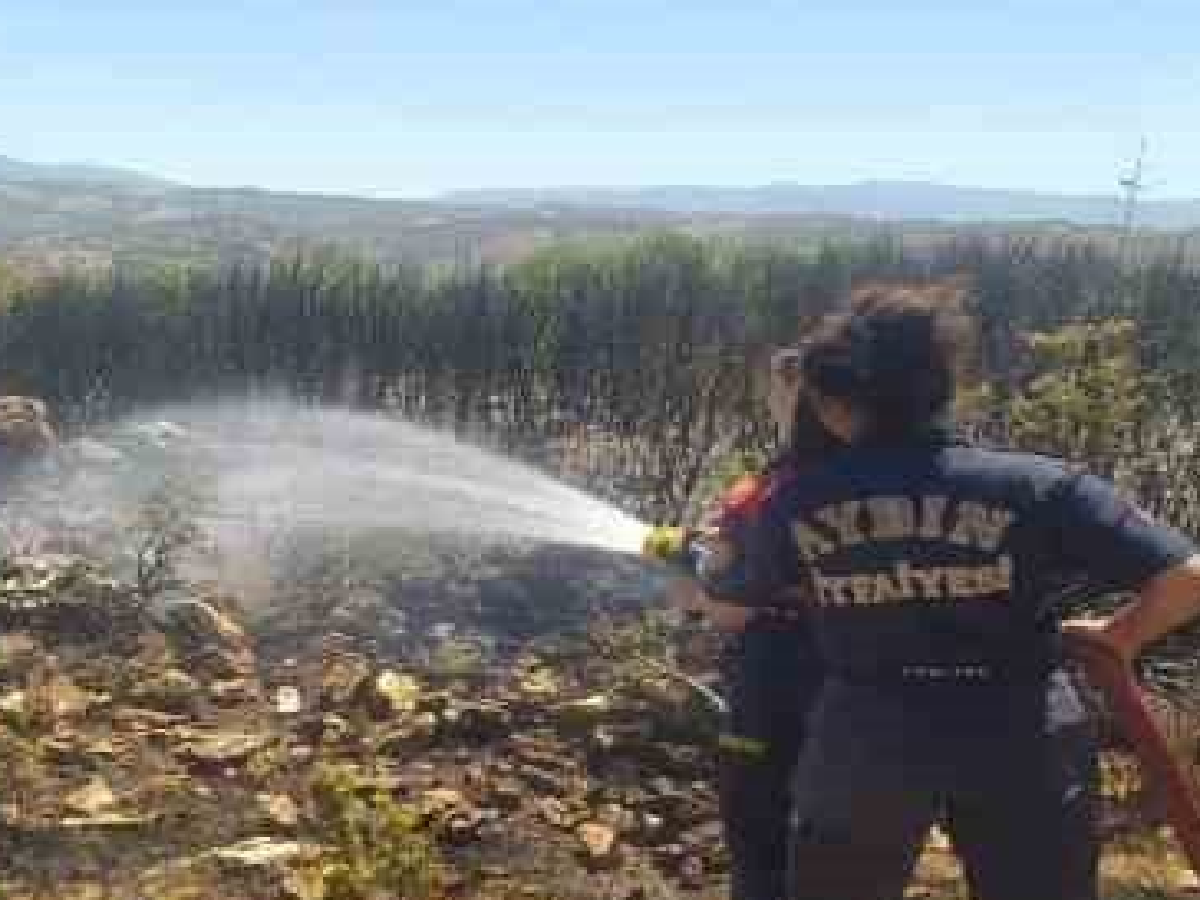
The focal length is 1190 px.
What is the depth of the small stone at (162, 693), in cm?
564.1
